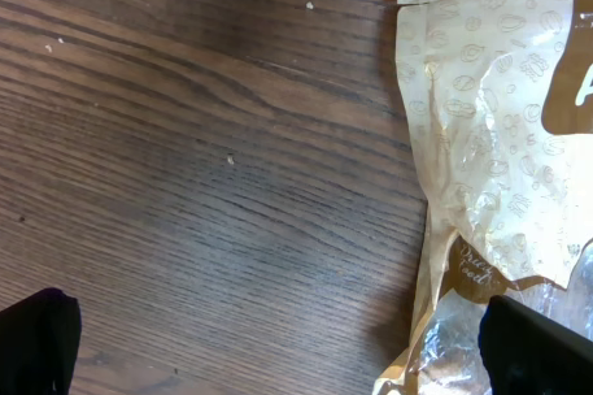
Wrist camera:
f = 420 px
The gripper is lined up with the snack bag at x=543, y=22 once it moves three inches right and two inches up.
